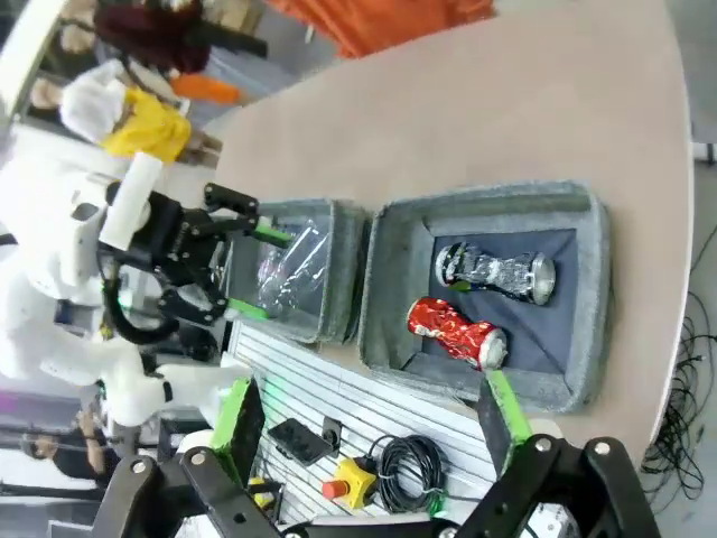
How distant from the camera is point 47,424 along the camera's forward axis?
381.5 centimetres

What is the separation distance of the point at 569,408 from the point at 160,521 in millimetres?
345

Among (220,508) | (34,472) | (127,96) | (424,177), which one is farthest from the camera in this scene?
(34,472)

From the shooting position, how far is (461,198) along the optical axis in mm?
454

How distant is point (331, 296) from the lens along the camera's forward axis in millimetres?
581

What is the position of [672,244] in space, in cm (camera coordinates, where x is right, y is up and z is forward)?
(32.4, 3.3, 33.2)

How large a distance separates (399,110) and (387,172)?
11.6 centimetres

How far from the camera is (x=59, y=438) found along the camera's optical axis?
223.8 centimetres

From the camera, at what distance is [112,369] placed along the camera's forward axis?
0.842 m

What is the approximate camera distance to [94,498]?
2701mm

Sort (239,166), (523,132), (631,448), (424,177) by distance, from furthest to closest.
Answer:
1. (239,166)
2. (424,177)
3. (523,132)
4. (631,448)

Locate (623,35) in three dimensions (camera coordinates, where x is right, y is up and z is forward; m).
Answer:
(0.345, 0.316, 0.383)

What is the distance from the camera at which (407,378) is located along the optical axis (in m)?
0.457

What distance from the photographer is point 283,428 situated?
818mm

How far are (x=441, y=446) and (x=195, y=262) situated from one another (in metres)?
0.509

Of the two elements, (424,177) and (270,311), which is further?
(270,311)

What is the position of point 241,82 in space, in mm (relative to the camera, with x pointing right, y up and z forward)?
(-639, 1055, 1972)

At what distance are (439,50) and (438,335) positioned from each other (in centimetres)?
47.8

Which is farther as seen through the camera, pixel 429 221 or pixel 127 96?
pixel 127 96

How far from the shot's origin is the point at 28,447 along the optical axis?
199.0 centimetres

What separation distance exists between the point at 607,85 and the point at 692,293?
0.931 m

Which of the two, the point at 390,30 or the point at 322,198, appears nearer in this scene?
the point at 322,198

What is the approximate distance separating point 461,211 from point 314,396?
58.3cm
